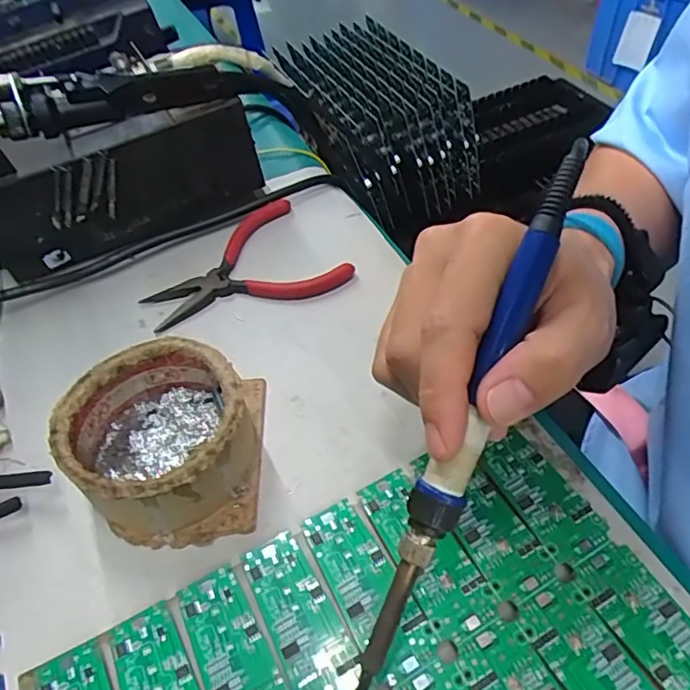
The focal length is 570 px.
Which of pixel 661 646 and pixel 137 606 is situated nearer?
pixel 661 646

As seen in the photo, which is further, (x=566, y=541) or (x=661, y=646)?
(x=566, y=541)

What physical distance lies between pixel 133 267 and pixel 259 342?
0.361ft

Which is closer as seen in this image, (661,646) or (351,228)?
(661,646)

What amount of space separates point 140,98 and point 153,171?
4.5 cm

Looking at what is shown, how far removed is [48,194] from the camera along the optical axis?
34.5 centimetres

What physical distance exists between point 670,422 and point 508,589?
16.9 cm

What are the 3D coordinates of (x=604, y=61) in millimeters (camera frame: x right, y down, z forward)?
(848, -926, 1875)

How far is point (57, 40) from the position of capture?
0.43 metres

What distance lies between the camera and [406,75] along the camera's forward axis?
2.070 feet

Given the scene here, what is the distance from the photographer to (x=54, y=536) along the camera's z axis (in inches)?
10.62

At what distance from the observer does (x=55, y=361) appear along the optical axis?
1.118ft

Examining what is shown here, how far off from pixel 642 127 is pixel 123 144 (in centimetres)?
32.7

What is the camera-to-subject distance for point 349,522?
0.841 ft

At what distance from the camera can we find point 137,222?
1.252 feet

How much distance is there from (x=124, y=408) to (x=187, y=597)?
0.360ft

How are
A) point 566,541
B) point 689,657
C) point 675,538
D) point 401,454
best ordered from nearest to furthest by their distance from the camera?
point 689,657, point 566,541, point 401,454, point 675,538

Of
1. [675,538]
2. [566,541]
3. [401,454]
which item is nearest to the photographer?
[566,541]

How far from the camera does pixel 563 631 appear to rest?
0.731 feet

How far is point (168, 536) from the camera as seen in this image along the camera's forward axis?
263 millimetres

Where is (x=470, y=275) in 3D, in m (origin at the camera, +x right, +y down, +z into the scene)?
(0.044, -0.025, 0.203)

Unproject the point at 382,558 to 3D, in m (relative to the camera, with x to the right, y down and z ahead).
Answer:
(0.016, 0.091, 0.245)

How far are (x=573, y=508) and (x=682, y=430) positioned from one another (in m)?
0.12
